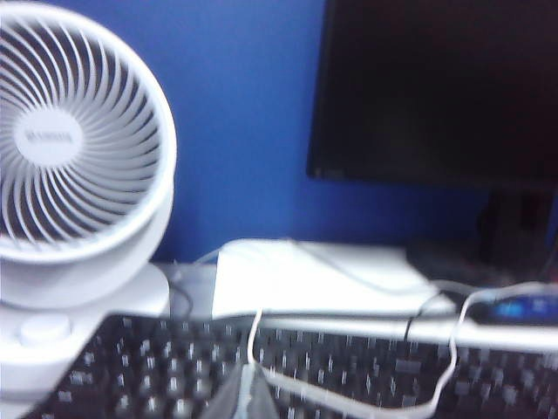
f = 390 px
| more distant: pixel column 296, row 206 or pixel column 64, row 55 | pixel column 296, row 206 |
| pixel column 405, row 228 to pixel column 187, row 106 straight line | 37 cm |
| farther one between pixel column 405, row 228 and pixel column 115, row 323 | pixel column 405, row 228 |
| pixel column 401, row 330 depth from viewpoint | 41 cm |
